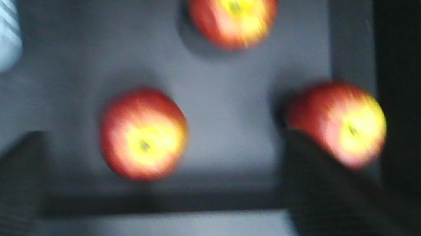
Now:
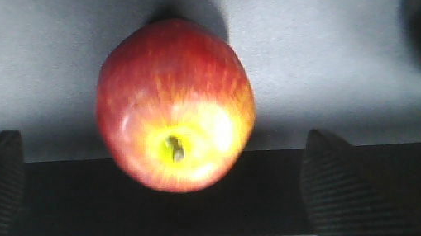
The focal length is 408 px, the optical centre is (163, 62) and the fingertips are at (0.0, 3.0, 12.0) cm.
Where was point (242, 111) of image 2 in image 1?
[182, 131]
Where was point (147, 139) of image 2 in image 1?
[131, 138]
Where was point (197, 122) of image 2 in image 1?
[159, 130]
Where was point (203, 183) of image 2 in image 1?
[158, 169]
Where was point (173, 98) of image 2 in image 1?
[149, 116]
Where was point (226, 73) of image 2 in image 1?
[175, 111]
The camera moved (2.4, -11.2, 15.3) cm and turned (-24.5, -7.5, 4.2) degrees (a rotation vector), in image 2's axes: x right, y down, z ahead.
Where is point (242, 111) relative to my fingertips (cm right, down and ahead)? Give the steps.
Same point in image 1: (182, 131)
Lens distortion: small
Corrected for the turn = (182, 131) rotated by (24.5, 7.5, -4.2) degrees = (237, -51)
Shift in y = -51 - 111 = -162 px
Pixels from centre = -51 - 62 = -113 px
Depth = (focal length × move down - pixels from centre × move ahead) / shift = (408 × (-11.2) - (-113) × 15.3) / (-162) = (-4569.6 - (-1728.9)) / (-162) = -2840.7 / (-162) = 17.5 cm
Right of the camera = (x - centre x) × depth / focal length = (242 - 163) × 17.5 / 408 = 3.4 cm
Down from the camera = (y - centre y) × depth / focal length = (111 - 62) × 17.5 / 408 = 2.1 cm
Offset = (right, down, depth) - fingertips = (3.4, 2.1, 17.5) - (0.0, 3.0, 12.0) = (3.4, -0.9, 5.5) cm
Between the fingers? no
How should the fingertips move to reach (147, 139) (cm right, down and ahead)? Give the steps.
Same point in image 1: (131, 138)
Lens distortion: small
Corrected for the turn = (131, 138) rotated by (24.5, 7.5, -4.2) degrees = (184, -39)
Shift in y = -39 - 139 = -178 px
Pixels from centre = -39 - 62 = -101 px
Depth = (focal length × move down - pixels from centre × move ahead) / shift = (408 × (-11.2) - (-101) × 15.3) / (-178) = (-4569.6 - (-1545.3)) / (-178) = -3024.3 / (-178) = 17.0 cm
Right of the camera = (x - centre x) × depth / focal length = (147 - 163) × 17.0 / 408 = -0.7 cm
Down from the camera = (y - centre y) × depth / focal length = (139 - 62) × 17.0 / 408 = 3.2 cm
Offset = (right, down, depth) - fingertips = (-0.7, 3.2, 17.0) - (0.0, 3.0, 12.0) = (-0.7, 0.2, 5.0) cm
Between the fingers? no
